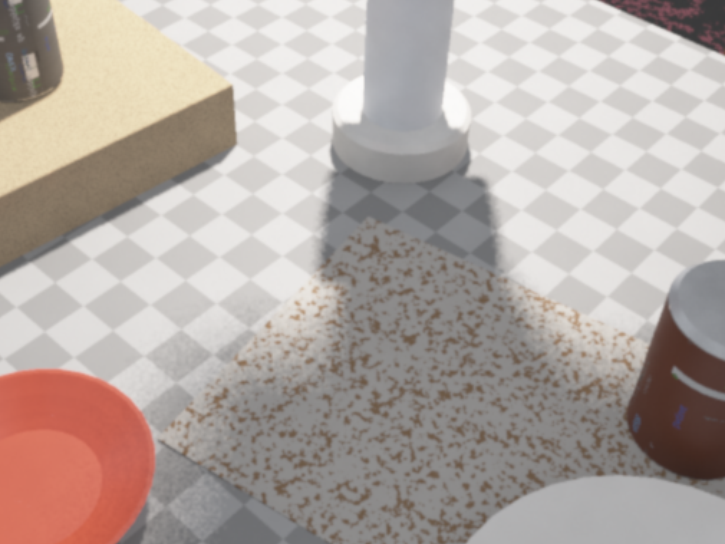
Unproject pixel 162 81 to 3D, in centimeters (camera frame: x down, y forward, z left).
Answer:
(-13.9, 74.4, 14.5)

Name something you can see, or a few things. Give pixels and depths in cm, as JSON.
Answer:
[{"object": "box", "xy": [19, 155], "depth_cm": 68.0}, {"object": "plate", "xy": [20, 481], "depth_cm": 56.7}, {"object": "can", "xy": [718, 368], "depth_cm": 51.7}]

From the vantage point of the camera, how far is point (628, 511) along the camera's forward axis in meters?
0.555

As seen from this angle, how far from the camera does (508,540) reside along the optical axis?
0.538 meters

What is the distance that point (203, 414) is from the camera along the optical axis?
1.990 feet

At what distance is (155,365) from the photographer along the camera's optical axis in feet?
2.076

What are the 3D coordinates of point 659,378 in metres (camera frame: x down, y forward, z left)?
(0.057, 0.555, -0.159)

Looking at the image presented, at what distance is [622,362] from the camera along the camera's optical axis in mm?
646

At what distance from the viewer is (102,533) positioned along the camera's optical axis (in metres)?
0.535

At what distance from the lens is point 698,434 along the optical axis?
21.84 inches

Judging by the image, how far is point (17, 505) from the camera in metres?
0.557
